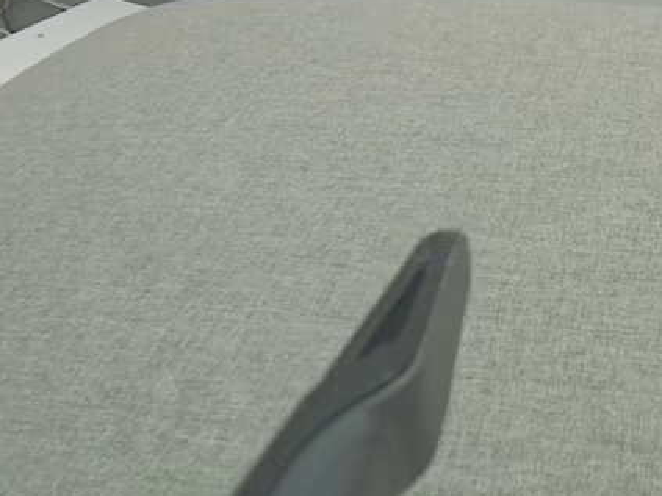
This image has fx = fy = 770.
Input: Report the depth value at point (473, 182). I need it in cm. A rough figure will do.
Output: Depth: 26 cm.
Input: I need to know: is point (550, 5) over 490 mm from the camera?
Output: nope
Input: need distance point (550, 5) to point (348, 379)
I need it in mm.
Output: I'd say 338 mm.
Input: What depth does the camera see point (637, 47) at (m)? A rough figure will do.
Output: 0.32 m from the camera.
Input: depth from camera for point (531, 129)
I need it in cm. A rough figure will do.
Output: Roughly 28 cm from the viewpoint.
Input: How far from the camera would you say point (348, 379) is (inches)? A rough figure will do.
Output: Approximately 3 in.
